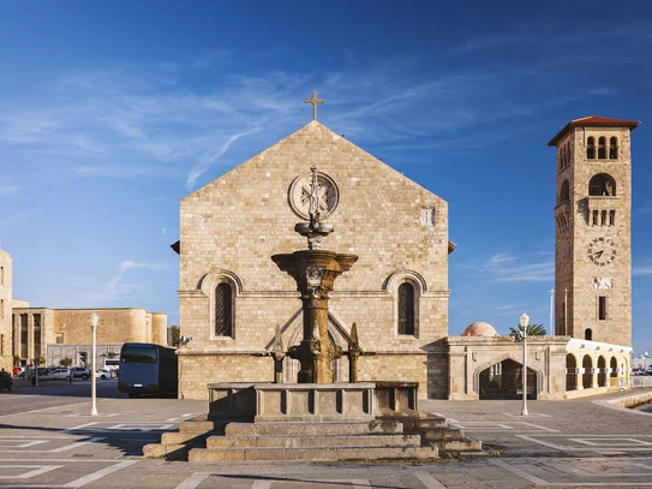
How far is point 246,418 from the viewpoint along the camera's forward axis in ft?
61.5

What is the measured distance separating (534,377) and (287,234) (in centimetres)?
1598

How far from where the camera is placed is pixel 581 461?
16683 mm

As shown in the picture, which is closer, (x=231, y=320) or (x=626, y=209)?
(x=231, y=320)

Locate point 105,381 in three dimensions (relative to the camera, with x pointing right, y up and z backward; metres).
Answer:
(-22.24, -13.78, -77.54)

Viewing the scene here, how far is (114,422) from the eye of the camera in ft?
88.1

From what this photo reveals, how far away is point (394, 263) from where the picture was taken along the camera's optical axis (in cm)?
3876

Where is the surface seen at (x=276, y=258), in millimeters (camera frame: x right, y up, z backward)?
(-1334, -391, -20793)

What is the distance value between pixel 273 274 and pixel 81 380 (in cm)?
4887

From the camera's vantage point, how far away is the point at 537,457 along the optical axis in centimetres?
1743

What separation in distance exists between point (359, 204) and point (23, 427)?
19.9 metres

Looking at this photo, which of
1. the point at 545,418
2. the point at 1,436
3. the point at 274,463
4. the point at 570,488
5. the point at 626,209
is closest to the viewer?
the point at 570,488

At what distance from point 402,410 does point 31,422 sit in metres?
14.3

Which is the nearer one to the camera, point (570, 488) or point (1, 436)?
point (570, 488)

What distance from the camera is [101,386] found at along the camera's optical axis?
202 ft

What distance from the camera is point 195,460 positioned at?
16585mm

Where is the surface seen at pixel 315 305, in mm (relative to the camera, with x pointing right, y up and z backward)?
(-281, -1596, -19977)

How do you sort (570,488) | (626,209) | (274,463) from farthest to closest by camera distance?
1. (626,209)
2. (274,463)
3. (570,488)

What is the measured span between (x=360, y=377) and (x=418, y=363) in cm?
298

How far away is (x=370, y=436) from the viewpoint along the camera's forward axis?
16923 mm

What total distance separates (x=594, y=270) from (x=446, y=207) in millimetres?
29224

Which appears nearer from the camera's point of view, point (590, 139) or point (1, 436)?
point (1, 436)

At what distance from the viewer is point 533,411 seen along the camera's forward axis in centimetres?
3158
